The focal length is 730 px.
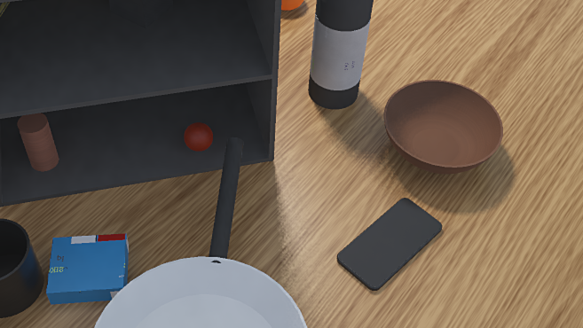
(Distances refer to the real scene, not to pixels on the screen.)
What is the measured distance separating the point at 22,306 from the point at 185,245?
0.669 feet

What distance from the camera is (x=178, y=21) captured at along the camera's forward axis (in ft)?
3.109

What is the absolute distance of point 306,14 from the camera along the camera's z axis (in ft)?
4.032

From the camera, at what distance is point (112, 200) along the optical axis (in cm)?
96.6

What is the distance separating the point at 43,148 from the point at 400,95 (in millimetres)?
494

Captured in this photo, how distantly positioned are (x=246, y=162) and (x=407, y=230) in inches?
9.36

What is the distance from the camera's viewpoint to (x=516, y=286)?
91.3cm

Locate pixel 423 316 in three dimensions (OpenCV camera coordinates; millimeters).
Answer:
(158, 183, 880)

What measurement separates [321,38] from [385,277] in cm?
33.4

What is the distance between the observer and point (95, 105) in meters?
1.063

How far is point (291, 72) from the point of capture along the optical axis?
3.735ft

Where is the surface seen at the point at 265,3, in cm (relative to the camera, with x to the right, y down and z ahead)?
(-3.0, -18.9, 86.0)

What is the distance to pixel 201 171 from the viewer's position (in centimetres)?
100.1

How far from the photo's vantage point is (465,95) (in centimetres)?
105.9

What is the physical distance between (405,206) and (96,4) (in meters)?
0.486

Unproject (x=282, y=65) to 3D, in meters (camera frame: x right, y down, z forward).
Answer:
(-0.014, -0.155, 1.148)

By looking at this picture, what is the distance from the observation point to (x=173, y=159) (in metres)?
1.006
